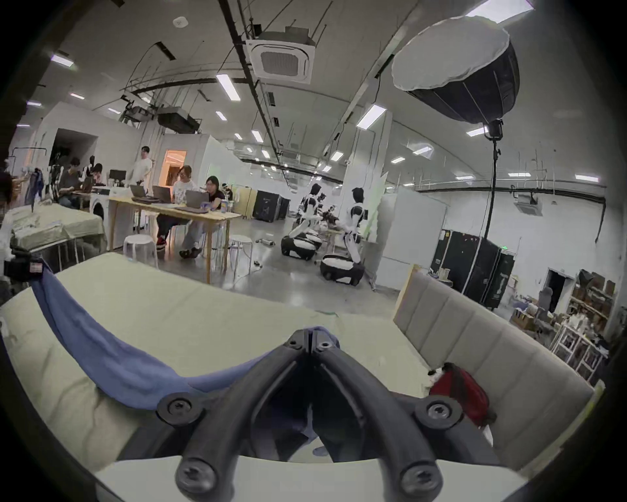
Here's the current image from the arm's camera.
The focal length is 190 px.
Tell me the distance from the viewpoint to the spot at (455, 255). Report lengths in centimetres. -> It's roughly 327.4 cm from the lens.
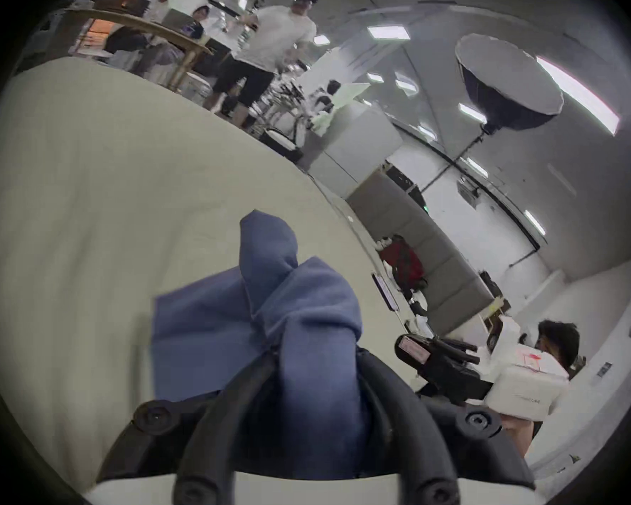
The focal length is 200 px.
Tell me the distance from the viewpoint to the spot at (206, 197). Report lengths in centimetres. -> It's roughly 32.2 cm from the lens.
